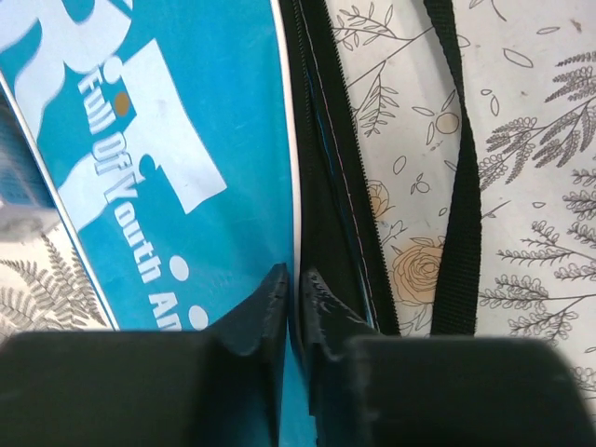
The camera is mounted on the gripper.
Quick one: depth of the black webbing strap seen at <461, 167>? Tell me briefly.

15.0 cm.

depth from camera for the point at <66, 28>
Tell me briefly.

Roughly 18.8 cm.

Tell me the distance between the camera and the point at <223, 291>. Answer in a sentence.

Its depth is about 16.1 cm.

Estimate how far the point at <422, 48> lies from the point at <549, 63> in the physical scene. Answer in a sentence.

It comes to 4.9 cm.

